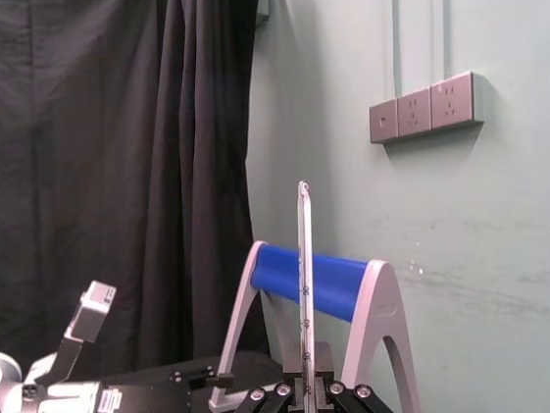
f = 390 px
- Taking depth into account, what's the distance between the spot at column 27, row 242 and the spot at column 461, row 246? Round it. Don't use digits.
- one hundred twenty-one centimetres
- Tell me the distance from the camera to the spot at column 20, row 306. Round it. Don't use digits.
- one hundred eighteen centimetres
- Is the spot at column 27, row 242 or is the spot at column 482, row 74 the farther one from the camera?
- the spot at column 27, row 242
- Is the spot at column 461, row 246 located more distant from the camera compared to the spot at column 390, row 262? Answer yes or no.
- no
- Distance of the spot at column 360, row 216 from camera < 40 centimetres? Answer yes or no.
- no
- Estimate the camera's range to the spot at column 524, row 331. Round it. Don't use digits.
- sixty-three centimetres
